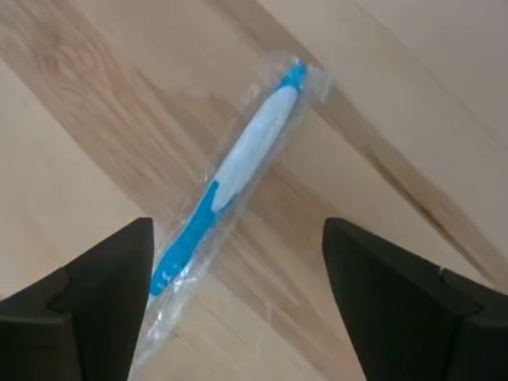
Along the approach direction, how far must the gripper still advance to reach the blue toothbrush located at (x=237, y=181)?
about 0.06 m
